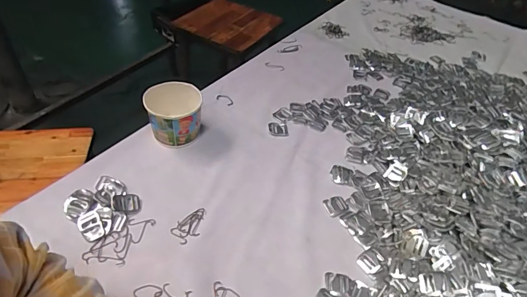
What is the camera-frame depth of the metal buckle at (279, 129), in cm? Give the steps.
Opposite edges: (268, 129), (287, 129)
Actual size across the view ~ 3.6 cm
Size in the image = 287 - 268 = 19 px
Focal length ~ 370 px
Distance from the camera = focal length * actual size / size in the image = 370 * 3.6 / 19 = 70.1 cm
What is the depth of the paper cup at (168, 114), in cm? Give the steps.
Opposite edges: (173, 81), (173, 147)
Actual size across the view ~ 11.2 cm
Size in the image = 147 - 81 = 66 px
Distance from the camera = focal length * actual size / size in the image = 370 * 11.2 / 66 = 62.8 cm
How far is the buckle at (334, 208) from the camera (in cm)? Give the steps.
Opposite edges: (330, 197), (341, 215)
Actual size across the view ~ 3.1 cm
Size in the image = sqrt((341 - 330)**2 + (215 - 197)**2) = 21 px
Distance from the camera = focal length * actual size / size in the image = 370 * 3.1 / 21 = 54.6 cm
